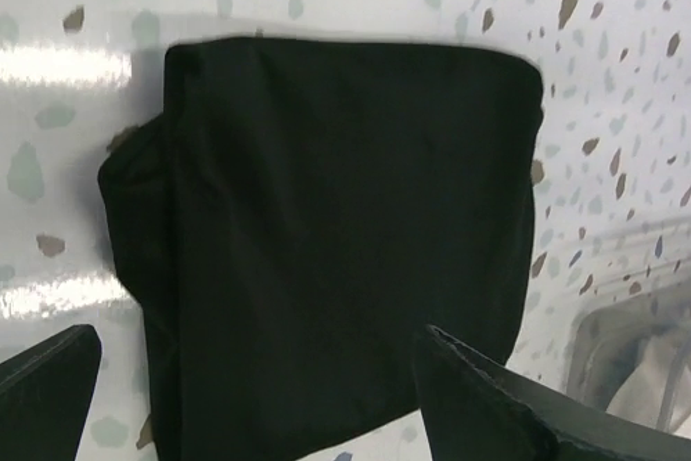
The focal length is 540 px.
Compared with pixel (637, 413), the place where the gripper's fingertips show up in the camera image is higher.
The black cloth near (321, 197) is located 10.3 cm from the end effector's fingertips.
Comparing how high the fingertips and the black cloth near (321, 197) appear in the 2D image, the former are lower.
